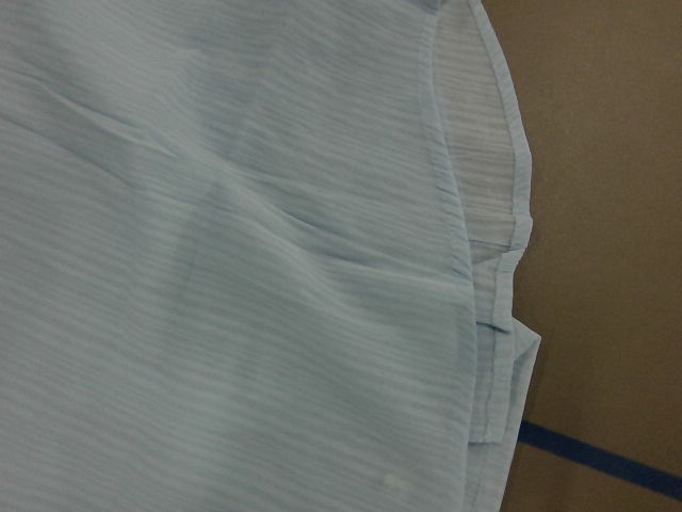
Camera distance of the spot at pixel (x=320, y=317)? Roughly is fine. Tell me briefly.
Maybe 234 millimeters.
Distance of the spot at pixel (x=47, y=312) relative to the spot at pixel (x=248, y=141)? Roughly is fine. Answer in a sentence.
I get 127 millimeters.
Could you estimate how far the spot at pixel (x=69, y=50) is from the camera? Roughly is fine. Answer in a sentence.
It's 265 millimeters away.
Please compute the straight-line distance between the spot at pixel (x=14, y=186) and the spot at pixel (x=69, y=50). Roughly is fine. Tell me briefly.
79 millimeters
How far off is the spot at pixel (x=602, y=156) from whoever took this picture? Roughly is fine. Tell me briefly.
Somewhere near 250 millimeters.
